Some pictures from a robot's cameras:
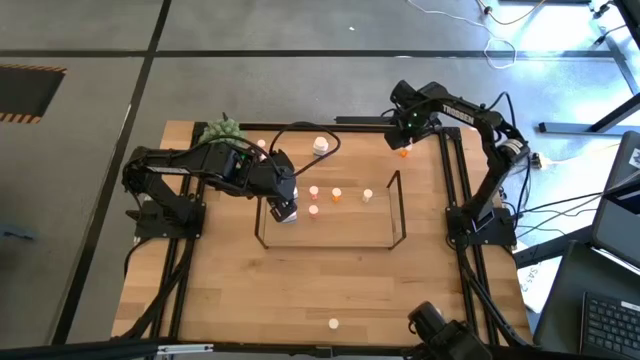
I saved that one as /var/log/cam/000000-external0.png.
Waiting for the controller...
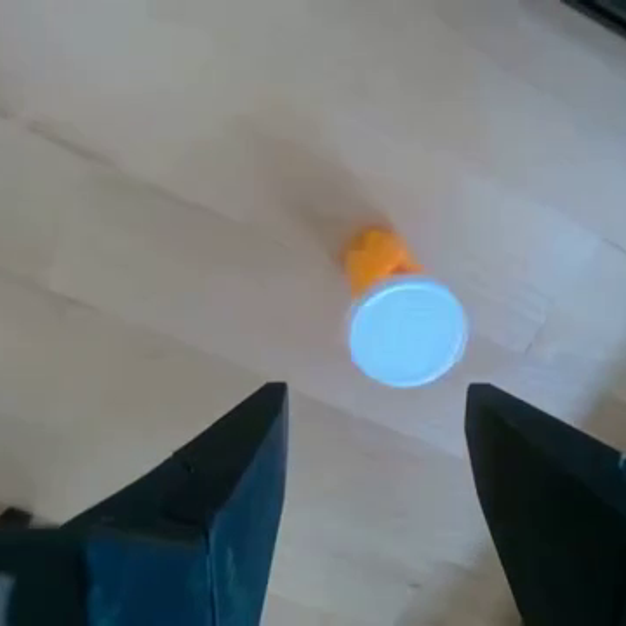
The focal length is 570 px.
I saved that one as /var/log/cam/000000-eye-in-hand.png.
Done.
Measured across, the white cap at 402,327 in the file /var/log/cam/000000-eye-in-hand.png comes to 3 cm.
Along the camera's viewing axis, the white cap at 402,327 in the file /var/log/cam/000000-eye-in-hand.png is 13 cm out.
